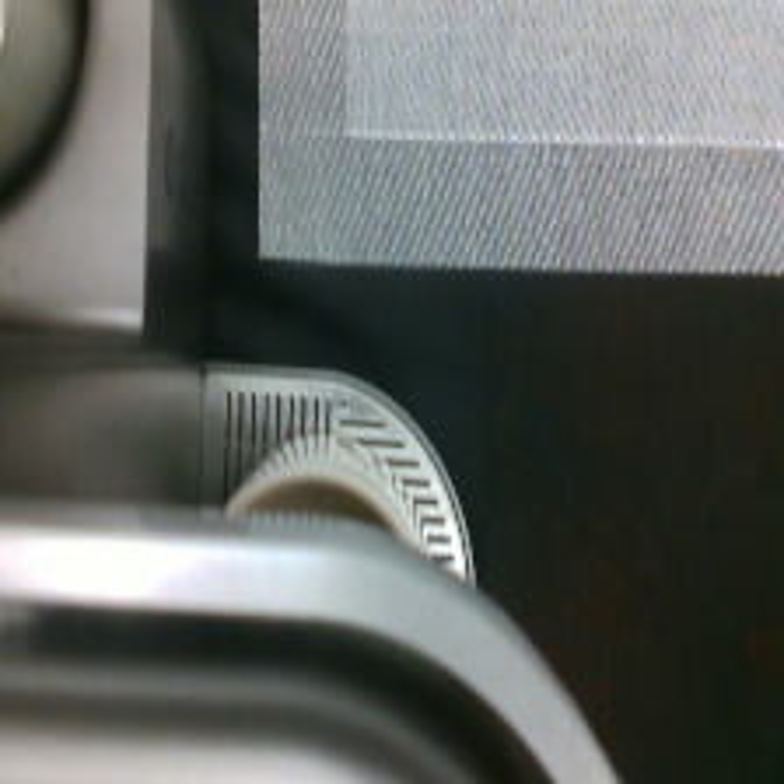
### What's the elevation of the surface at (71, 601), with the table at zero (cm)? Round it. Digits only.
29

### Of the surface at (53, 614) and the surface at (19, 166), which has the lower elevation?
surface at (19, 166)

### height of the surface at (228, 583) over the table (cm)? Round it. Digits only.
29

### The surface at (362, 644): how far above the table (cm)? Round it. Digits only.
29

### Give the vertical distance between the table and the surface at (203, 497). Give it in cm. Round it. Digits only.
2

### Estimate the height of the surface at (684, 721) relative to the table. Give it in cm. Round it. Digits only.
0

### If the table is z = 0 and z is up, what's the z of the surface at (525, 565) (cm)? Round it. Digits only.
0

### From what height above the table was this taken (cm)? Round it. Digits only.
42

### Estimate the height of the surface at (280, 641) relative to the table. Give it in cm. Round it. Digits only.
28

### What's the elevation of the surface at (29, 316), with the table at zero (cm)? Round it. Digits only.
13

